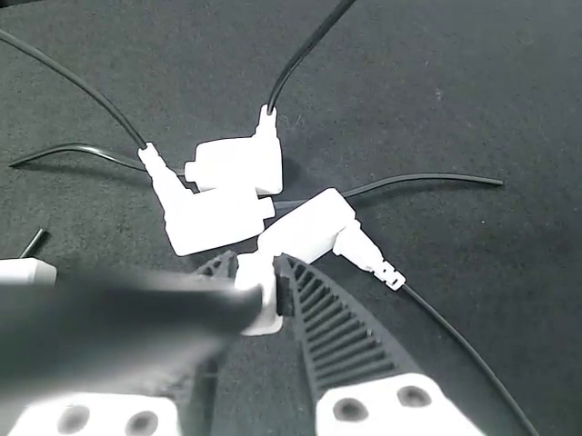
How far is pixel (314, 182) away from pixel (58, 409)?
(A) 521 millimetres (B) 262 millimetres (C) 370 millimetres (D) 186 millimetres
(D)
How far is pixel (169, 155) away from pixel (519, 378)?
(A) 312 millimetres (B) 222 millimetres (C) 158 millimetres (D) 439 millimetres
(B)
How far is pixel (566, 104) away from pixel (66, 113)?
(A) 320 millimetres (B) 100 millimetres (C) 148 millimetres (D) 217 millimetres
(A)
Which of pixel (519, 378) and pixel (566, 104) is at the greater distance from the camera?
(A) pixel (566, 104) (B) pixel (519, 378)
(A)
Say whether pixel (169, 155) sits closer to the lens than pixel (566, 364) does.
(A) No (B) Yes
(A)
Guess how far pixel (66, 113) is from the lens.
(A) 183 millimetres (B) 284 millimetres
(B)
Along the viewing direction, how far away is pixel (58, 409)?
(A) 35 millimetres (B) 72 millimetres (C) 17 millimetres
(B)
